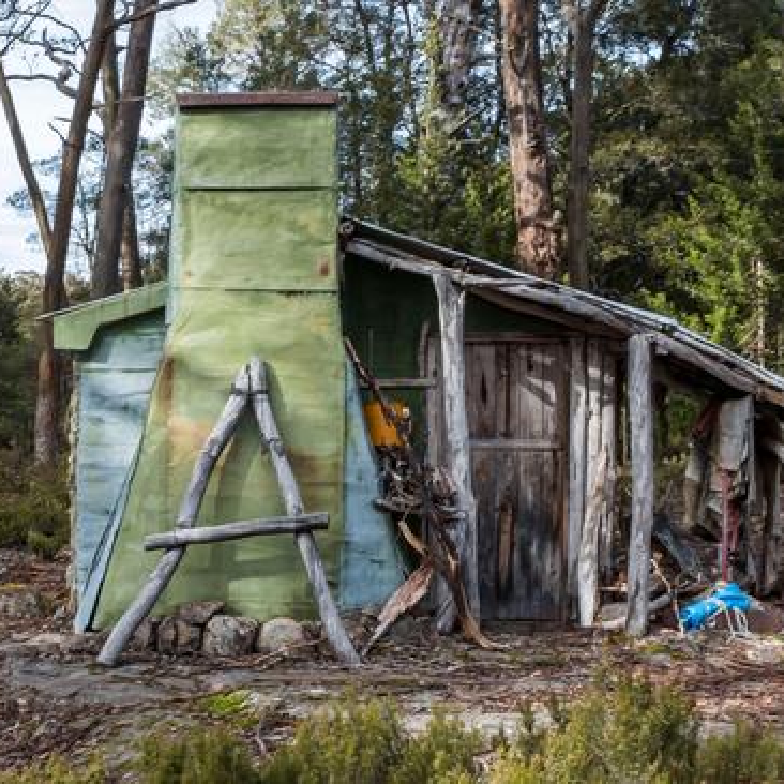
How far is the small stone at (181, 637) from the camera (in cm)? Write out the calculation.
Edge pixels: (155, 634), (201, 634)
True size ~ 31.4 cm
Size in pixels = 201 - 155 = 46 px
Focal length ~ 1180 px
Distance from the camera = focal length * true size / size in pixels = 1180 * 31.4 / 46 = 805.5 cm
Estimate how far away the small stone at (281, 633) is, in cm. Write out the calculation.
Edge pixels: (257, 636), (307, 636)
True size ~ 34.3 cm
Size in pixels = 307 - 257 = 50 px
Distance from the camera = focal length * true size / size in pixels = 1180 * 34.3 / 50 = 809.5 cm
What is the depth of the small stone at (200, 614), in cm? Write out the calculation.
Edge pixels: (175, 614), (225, 609)
True size ~ 34.4 cm
Size in pixels = sqrt((225 - 175)**2 + (614 - 609)**2) = 50 px
Distance from the camera = focal length * true size / size in pixels = 1180 * 34.4 / 50 = 811.8 cm
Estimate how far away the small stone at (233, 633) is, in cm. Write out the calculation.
Edge pixels: (202, 635), (257, 635)
True size ~ 37.3 cm
Size in pixels = 257 - 202 = 55 px
Distance from the camera = focal length * true size / size in pixels = 1180 * 37.3 / 55 = 800.3 cm
